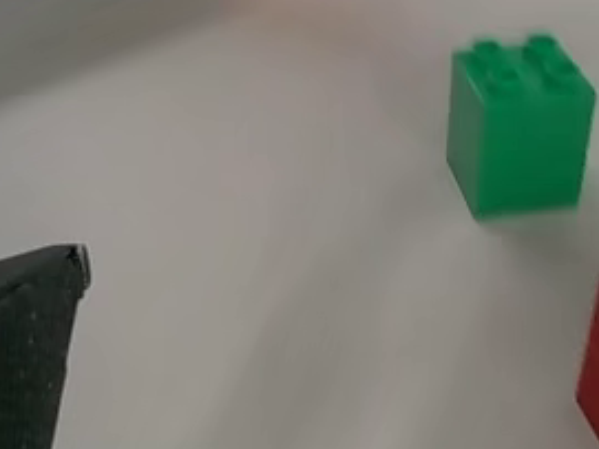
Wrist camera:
(1) How far does the green cube lie from the point of view of this shot?
A. 6.2 cm B. 9.6 cm C. 22.6 cm D. 14.7 cm
Solution: C.
(2) Tell me how wide the green cube is.
A. 7.3 cm B. 4.0 cm
Solution: B.
